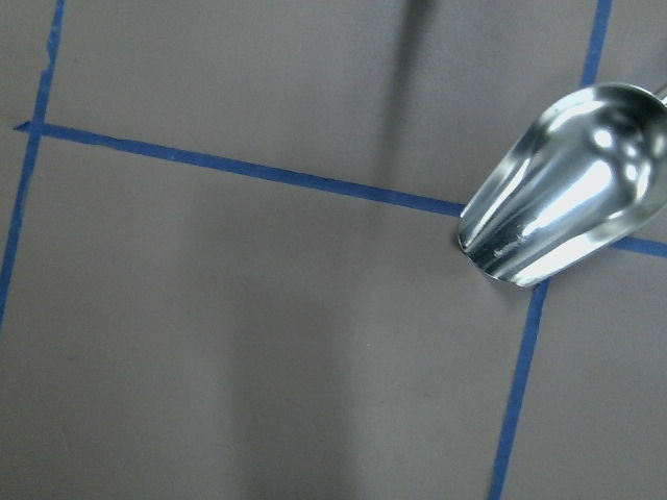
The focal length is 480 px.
closest between point <600, 235> and point <225, 120>: Point <600, 235>.
distance camera to point <374, 224>: 358 mm.
lens-to-point <146, 210> distance: 371 mm.
estimated 3D distance, point <146, 210> to point <600, 235>: 325 mm.
range to point <120, 218>: 373 mm.
point <589, 416> distance from lens: 347 mm.
